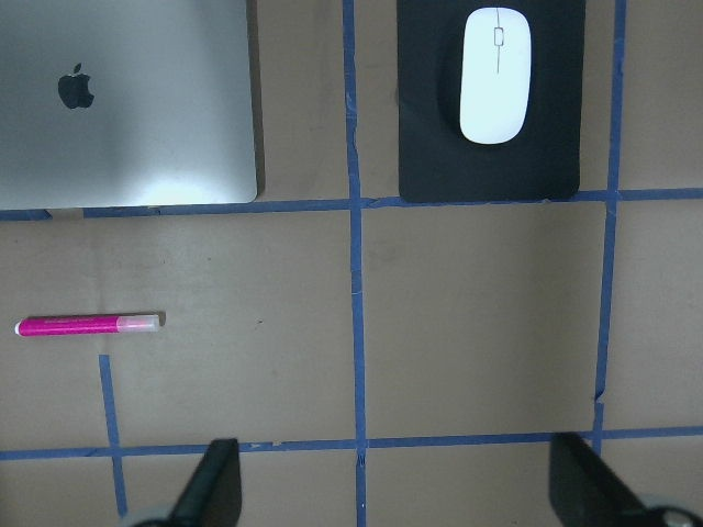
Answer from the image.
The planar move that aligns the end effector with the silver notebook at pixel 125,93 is 0.212 m to the left and 0.180 m up.
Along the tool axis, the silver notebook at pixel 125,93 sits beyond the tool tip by 0.301 m.
